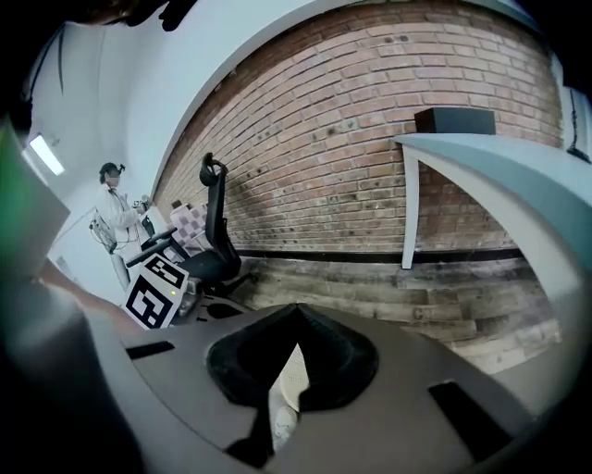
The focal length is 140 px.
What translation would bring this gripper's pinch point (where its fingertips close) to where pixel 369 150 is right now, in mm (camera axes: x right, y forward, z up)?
(334, 441, 443)

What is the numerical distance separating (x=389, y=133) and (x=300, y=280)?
3.394ft

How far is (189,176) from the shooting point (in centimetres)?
120.6

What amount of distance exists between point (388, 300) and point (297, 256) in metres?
0.764

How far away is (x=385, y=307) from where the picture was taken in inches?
24.83

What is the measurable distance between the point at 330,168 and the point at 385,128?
322 mm

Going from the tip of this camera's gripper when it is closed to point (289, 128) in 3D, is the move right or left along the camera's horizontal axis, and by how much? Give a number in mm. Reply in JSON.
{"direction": "left", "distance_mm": 43}

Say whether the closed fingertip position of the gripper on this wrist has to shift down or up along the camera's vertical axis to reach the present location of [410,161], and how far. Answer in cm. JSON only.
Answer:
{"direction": "up", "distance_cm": 35.8}

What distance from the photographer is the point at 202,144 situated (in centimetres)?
89.8

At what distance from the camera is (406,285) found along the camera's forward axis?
67.2 centimetres

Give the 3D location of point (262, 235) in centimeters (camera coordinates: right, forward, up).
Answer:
(-33.4, 125.5, -0.6)

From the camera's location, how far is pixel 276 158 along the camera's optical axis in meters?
0.760

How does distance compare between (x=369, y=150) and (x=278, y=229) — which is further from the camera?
(x=278, y=229)

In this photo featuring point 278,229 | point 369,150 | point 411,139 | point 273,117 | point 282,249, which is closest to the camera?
point 411,139

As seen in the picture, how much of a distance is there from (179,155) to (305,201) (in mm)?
1443

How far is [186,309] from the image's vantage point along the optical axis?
135 mm

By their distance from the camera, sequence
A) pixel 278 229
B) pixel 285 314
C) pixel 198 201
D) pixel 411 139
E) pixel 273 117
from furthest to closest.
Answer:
pixel 198 201, pixel 278 229, pixel 273 117, pixel 411 139, pixel 285 314

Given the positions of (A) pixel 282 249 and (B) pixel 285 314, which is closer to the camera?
(B) pixel 285 314

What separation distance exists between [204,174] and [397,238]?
123.2cm

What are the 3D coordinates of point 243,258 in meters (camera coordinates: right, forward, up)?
(-0.649, 1.574, -0.281)

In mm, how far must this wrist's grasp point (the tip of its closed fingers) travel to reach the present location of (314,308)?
21

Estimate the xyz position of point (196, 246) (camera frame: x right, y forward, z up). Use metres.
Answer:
(-1.735, 2.064, -0.199)

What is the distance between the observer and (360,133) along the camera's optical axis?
520 mm

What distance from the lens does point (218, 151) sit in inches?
34.71

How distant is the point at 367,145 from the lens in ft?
1.767

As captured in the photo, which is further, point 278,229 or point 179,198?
point 179,198

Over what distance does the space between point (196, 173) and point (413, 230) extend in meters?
1.782
